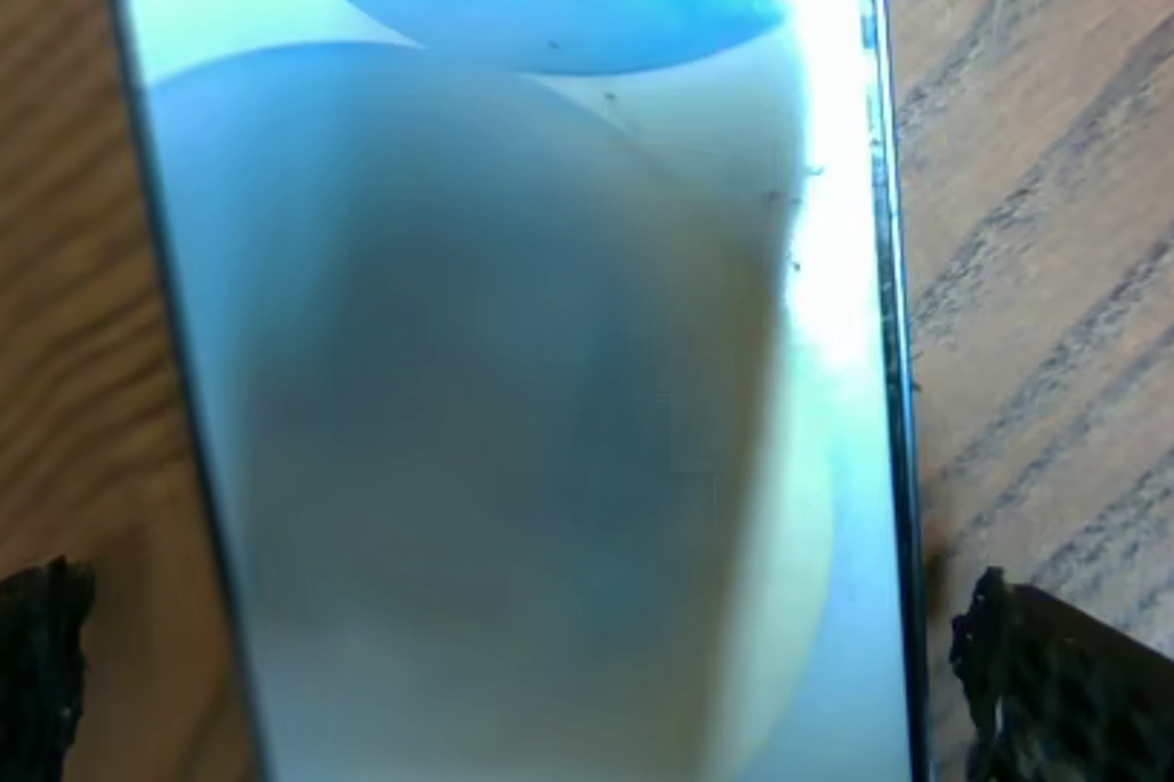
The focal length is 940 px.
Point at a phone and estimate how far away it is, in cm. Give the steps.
Pixel: (510, 679)
Opposite edges: (181, 349), (904, 294)
Size in the image = sqrt((904 - 181)^2 + (349 - 294)^2) = 725 px
Actual size ≈ 7.5 cm
Depth = focal length * actual size / size in the image = 940 * 7.5 / 725 = 9.7 cm
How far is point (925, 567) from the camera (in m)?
0.104
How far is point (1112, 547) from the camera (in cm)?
10.2
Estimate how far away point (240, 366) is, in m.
0.099
